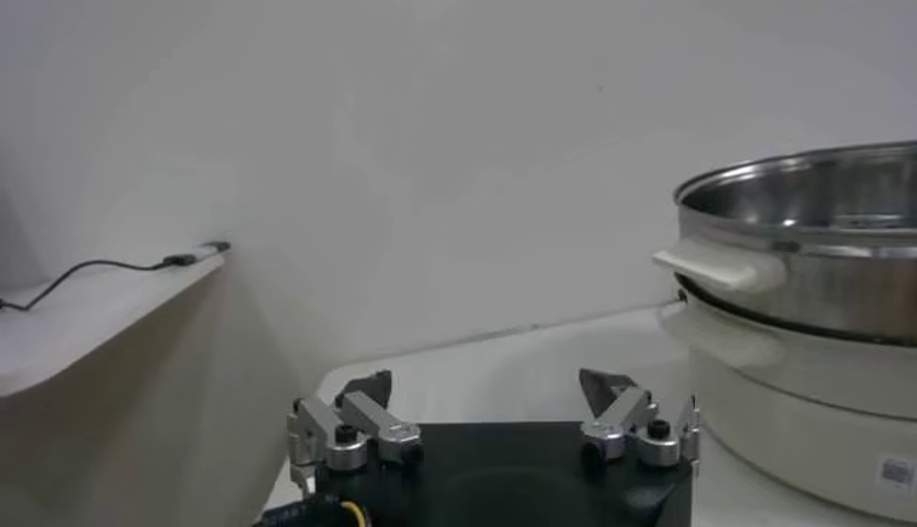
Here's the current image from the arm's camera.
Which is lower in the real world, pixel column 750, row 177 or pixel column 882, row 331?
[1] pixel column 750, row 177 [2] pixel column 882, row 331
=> 2
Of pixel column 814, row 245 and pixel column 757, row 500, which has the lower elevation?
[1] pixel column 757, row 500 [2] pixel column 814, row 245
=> 1
